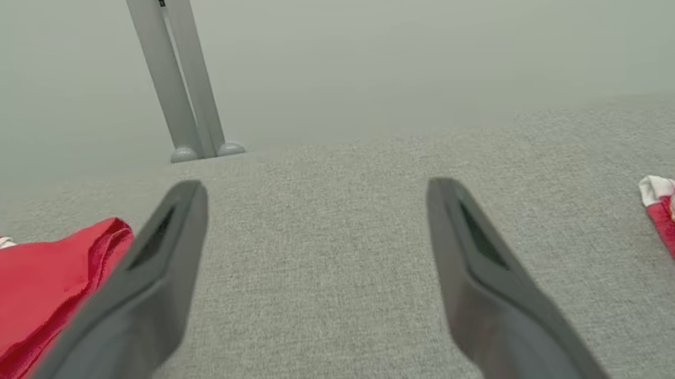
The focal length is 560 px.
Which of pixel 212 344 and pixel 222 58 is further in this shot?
pixel 222 58

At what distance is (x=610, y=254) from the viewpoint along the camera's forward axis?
29.8cm

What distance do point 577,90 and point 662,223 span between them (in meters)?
0.500

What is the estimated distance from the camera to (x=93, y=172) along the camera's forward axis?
2.591 feet

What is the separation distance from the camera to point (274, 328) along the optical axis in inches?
10.93

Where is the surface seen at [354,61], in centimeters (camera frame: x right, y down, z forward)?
(2.3, -16.9, 72.1)

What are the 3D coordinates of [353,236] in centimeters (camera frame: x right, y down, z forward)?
(0.9, 2.7, 33.3)

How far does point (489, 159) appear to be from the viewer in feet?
1.296

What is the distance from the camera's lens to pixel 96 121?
74.7cm

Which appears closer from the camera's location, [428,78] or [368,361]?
[368,361]

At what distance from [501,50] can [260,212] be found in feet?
1.598

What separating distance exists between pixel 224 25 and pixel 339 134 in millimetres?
216

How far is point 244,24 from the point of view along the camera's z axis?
2.251ft

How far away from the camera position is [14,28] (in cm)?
67.4

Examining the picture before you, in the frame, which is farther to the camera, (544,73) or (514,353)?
(544,73)

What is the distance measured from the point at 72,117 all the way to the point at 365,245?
0.583 metres

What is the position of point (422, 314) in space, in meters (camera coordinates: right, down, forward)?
(0.041, 0.059, 0.276)

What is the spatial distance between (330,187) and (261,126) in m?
0.400

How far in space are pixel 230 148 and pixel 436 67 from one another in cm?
30.1

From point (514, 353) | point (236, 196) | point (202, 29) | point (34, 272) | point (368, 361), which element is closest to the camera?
point (514, 353)

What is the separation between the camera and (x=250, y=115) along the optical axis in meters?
0.753

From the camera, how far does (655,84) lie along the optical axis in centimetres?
76.7

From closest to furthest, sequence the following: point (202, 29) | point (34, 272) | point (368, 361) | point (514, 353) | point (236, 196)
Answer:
point (514, 353) < point (368, 361) < point (34, 272) < point (236, 196) < point (202, 29)
